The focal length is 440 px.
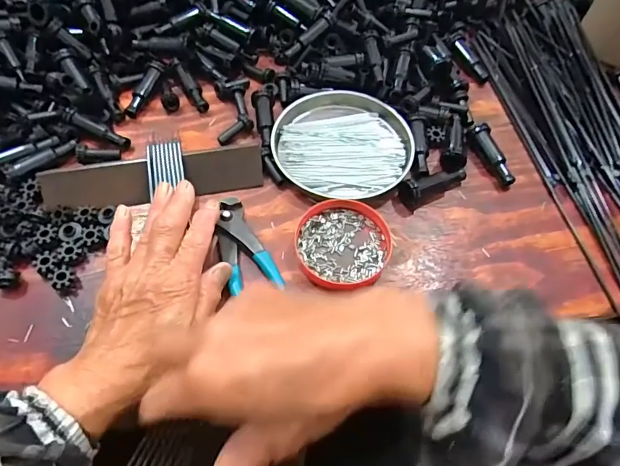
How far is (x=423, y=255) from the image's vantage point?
38.1 cm

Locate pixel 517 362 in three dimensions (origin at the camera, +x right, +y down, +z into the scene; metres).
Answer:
(0.087, 0.054, 0.182)

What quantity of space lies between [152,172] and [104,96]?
12.4cm

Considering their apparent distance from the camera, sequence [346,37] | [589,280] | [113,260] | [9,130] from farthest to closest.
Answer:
[346,37] → [9,130] → [589,280] → [113,260]

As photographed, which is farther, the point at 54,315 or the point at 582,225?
the point at 582,225

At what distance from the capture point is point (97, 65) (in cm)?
46.0

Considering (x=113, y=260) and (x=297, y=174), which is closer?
(x=113, y=260)

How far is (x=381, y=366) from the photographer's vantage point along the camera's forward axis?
19.4 cm

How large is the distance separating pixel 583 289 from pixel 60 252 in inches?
17.21

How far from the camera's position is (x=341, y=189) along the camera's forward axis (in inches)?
16.11

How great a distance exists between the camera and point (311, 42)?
18.51 inches

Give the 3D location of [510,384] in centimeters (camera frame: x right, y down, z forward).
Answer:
(8.3, 6.3, 18.1)

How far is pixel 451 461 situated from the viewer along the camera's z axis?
20.0 centimetres

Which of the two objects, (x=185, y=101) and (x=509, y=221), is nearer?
(x=509, y=221)

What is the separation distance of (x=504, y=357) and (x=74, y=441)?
236 millimetres

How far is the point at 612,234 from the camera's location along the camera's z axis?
39.5cm

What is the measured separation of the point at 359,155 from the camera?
0.43m

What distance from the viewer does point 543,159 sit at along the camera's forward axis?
0.44 m

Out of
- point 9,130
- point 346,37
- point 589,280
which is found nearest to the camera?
point 589,280

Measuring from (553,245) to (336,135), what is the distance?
0.23 m

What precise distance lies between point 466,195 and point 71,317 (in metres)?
0.36

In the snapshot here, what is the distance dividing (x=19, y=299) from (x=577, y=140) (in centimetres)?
53.2

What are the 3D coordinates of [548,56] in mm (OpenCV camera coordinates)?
(273, -201, 499)
